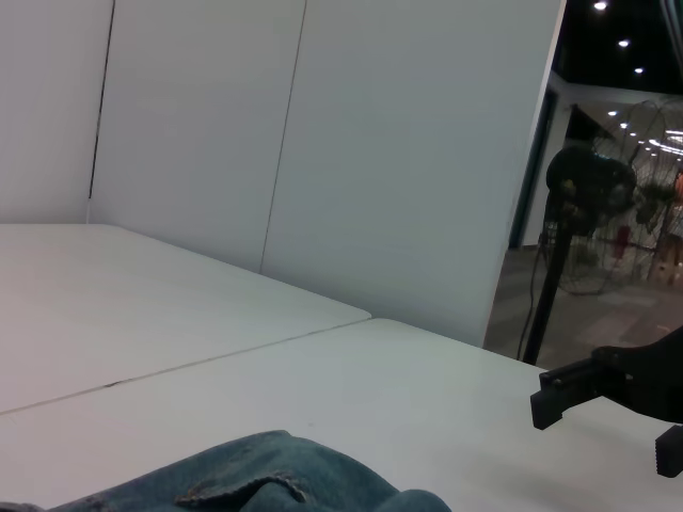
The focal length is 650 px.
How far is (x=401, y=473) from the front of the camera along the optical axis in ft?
1.495

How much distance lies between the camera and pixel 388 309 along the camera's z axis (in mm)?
933

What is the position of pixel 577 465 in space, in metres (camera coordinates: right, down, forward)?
(0.193, 0.164, 0.521)

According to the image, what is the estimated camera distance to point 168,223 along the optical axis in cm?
111.0

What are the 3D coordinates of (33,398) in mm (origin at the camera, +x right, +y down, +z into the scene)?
(-215, 99, 468)

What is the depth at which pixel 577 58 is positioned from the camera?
12.543ft

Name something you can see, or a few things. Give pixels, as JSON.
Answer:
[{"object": "fan", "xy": [582, 204]}]

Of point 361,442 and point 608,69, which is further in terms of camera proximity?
point 608,69

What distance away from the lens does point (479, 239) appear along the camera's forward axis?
0.871 metres

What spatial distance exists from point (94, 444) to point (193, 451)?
63 millimetres

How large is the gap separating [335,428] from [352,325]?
0.999ft

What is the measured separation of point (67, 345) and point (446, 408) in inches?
13.49

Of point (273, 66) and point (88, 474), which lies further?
point (273, 66)

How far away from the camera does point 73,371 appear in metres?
0.527

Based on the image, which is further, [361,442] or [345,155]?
[345,155]

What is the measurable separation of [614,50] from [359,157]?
3372mm

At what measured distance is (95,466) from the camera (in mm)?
396

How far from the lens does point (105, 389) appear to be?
0.503m
